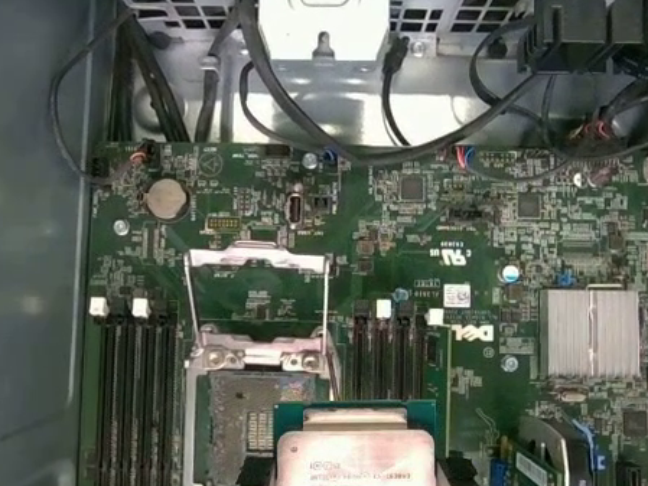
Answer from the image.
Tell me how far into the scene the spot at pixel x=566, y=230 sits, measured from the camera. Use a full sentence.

Measured from the camera, the spot at pixel x=566, y=230 is 11.2 in away.

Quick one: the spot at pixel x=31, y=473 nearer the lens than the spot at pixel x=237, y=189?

Yes.

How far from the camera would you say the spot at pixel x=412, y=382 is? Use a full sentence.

Along the camera's viewing axis, the spot at pixel x=412, y=382 is 10.8 in out.

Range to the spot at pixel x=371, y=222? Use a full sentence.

The picture puts the spot at pixel x=371, y=222 at a depth of 11.3 in.

